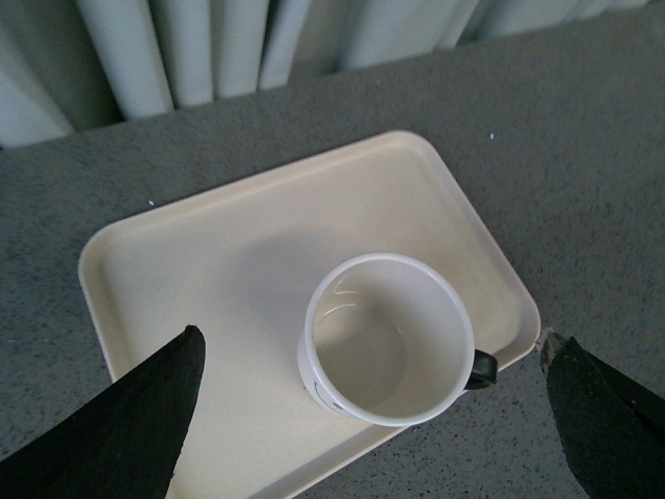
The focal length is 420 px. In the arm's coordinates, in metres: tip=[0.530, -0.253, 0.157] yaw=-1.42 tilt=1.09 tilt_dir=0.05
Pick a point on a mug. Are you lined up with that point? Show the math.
Mug: at (389, 356)
Going straight down, the gripper lands at: (281, 448)
Error right in the picture ≈ 0.072 m
Error up in the picture ≈ 0.063 m
Picture right, in the arm's axes = (cos(yaw), sin(yaw)) = (cos(-1.42), sin(-1.42)) = (0.150, -0.989)
Picture up, in the arm's axes = (-sin(yaw), cos(yaw)) = (0.989, 0.150)
Move = error right × picture right + error up × picture up = 0.072 × (0.150, -0.989) + 0.063 × (0.989, 0.150) = (0.073, -0.062) m
New position = tip + move = (0.530, -0.253) + (0.073, -0.062) = (0.603, -0.315) m
Distance to move = √(0.073² + (-0.062)²) = 0.096 m
Lined up (within 0.02 m)? 0.096 ≥ 0.02, so no
